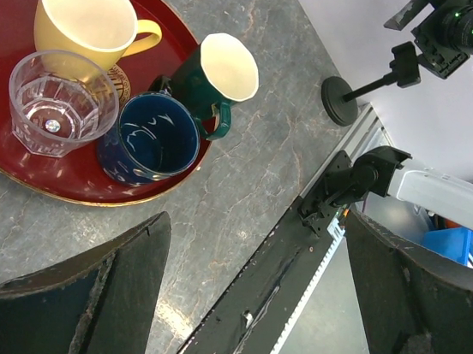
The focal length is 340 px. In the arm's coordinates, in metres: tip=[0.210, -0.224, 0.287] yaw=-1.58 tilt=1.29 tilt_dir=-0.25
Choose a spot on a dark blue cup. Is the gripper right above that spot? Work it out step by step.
Dark blue cup: at (150, 145)
Spot straight below the gripper: (96, 257)
Offset right in the picture ≈ 0.040 m
Offset up in the picture ≈ 0.136 m
Picture right, in the arm's axes = (cos(yaw), sin(yaw)) = (cos(-1.58), sin(-1.58)) = (-0.009, -1.000)
Picture up, in the arm's axes = (-sin(yaw), cos(yaw)) = (1.000, -0.009)
Move = offset right * picture right + offset up * picture up = 0.040 * (-0.009, -1.000) + 0.136 * (1.000, -0.009) = (0.136, -0.041) m
Goal = tip + move = (0.210, -0.224) + (0.136, -0.041) = (0.346, -0.265) m
Distance to move = sqrt(0.136^2 + (-0.041)^2) = 0.142 m
Lined up (within 0.02 m)? 0.142 >= 0.02, so no
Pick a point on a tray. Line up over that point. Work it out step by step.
Tray: at (74, 178)
Spot straight below the gripper: (96, 257)
Offset right in the picture ≈ -0.035 m
Offset up in the picture ≈ 0.081 m
Picture right, in the arm's axes = (cos(yaw), sin(yaw)) = (cos(-1.58), sin(-1.58)) = (-0.009, -1.000)
Picture up, in the arm's axes = (-sin(yaw), cos(yaw)) = (1.000, -0.009)
Move = offset right * picture right + offset up * picture up = -0.035 * (-0.009, -1.000) + 0.081 * (1.000, -0.009) = (0.081, 0.034) m
Goal = tip + move = (0.210, -0.224) + (0.081, 0.034) = (0.291, -0.190) m
Distance to move = sqrt(0.081^2 + 0.034^2) = 0.088 m
Lined up to begin with (within 0.02 m)? 0.088 >= 0.02, so no
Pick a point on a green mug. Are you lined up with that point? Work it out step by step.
Green mug: at (217, 79)
Spot straight below the gripper: (96, 257)
Offset right in the picture ≈ 0.076 m
Offset up in the picture ≈ 0.198 m
Picture right, in the arm's axes = (cos(yaw), sin(yaw)) = (cos(-1.58), sin(-1.58)) = (-0.009, -1.000)
Picture up, in the arm's axes = (-sin(yaw), cos(yaw)) = (1.000, -0.009)
Move = offset right * picture right + offset up * picture up = 0.076 * (-0.009, -1.000) + 0.198 * (1.000, -0.009) = (0.197, -0.078) m
Goal = tip + move = (0.210, -0.224) + (0.197, -0.078) = (0.407, -0.302) m
Distance to move = sqrt(0.197^2 + (-0.078)^2) = 0.212 m
Lined up (within 0.02 m)? 0.212 >= 0.02, so no
